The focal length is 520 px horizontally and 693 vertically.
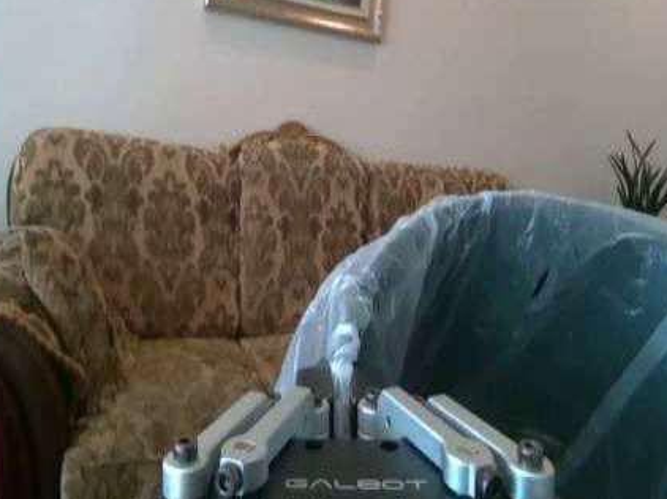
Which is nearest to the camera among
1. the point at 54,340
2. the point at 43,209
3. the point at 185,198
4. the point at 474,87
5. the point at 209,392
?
the point at 54,340

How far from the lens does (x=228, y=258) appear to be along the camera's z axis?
6.191 feet

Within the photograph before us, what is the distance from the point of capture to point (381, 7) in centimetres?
236.2

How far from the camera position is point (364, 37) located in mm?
2372

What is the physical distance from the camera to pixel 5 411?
3.632 feet

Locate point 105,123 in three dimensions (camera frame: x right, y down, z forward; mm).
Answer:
(-896, -370, 1946)

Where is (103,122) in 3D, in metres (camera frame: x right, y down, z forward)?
(-0.900, -0.374, 1.942)

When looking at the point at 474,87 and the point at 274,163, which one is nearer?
the point at 274,163

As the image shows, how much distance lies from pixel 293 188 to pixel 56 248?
3.065 feet

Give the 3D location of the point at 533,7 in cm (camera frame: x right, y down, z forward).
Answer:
(106.5, -97.8, 273.1)

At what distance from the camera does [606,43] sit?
2958 millimetres

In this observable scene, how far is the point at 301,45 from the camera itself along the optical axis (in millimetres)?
2267

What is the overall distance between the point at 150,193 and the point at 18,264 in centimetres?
54.6

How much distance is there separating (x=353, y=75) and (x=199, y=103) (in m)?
0.723

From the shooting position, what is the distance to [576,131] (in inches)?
115.49

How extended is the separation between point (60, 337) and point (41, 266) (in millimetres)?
140

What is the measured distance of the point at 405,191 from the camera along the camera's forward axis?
2.205 m

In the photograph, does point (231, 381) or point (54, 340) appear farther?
point (231, 381)

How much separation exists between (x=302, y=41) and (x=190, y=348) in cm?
115.9

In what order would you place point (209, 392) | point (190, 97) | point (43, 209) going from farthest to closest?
point (190, 97) > point (43, 209) > point (209, 392)

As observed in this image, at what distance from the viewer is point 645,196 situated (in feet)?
9.252

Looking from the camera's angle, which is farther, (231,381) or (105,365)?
(231,381)

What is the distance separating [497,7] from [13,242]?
233.8cm
